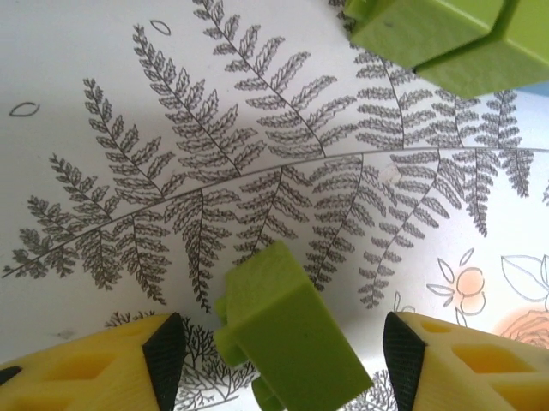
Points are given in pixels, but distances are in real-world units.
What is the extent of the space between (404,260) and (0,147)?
116mm

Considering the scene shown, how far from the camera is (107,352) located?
0.230 feet

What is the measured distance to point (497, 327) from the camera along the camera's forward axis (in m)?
0.117

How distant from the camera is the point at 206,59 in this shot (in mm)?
87

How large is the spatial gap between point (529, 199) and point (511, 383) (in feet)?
0.257

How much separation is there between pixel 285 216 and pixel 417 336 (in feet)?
0.149

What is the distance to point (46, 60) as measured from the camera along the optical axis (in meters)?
0.080

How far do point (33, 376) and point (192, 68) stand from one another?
2.96 inches

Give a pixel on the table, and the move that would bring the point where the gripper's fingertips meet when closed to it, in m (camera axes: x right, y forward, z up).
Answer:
[129,128], offset (-0.040, -0.008, 0.054)

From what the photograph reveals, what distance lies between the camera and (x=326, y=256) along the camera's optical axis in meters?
0.101

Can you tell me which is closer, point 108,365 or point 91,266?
point 108,365

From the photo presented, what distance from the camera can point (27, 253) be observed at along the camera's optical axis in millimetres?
86

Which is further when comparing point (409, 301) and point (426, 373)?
point (409, 301)

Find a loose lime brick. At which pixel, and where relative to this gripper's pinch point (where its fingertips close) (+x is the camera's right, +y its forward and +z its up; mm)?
[287,335], offset (0, -25, 8)

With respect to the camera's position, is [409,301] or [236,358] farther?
[409,301]

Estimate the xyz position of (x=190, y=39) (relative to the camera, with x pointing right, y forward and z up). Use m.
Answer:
(-0.022, 0.085, 0.043)

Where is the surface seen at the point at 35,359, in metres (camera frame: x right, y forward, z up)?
(-0.049, 0.067, -0.031)

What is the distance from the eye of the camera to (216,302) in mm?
89

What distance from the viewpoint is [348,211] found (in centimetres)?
10.0
